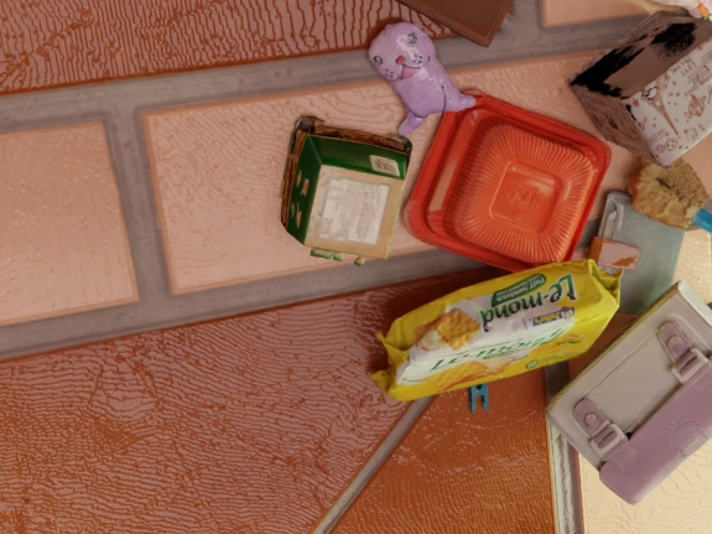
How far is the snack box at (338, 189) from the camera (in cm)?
106.1
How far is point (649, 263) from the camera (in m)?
1.194
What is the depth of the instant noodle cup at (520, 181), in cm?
113.0
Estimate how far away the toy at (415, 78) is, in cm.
109.0
